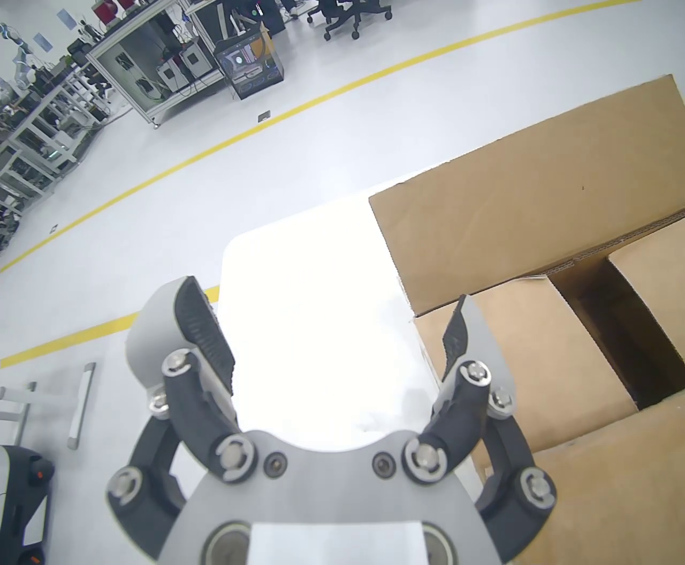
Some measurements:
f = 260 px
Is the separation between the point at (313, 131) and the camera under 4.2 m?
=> yes
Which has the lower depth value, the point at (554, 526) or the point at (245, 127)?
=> the point at (554, 526)
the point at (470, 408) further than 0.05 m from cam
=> yes
